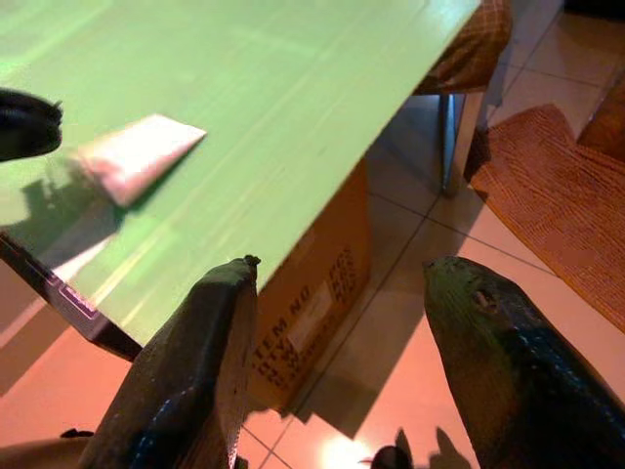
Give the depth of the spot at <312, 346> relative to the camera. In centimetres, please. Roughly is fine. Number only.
68

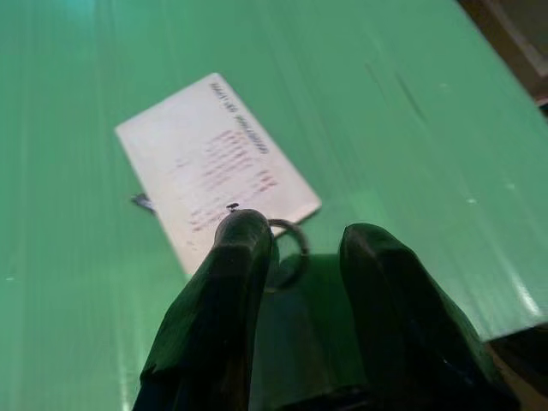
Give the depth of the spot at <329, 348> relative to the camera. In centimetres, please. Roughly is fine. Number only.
11

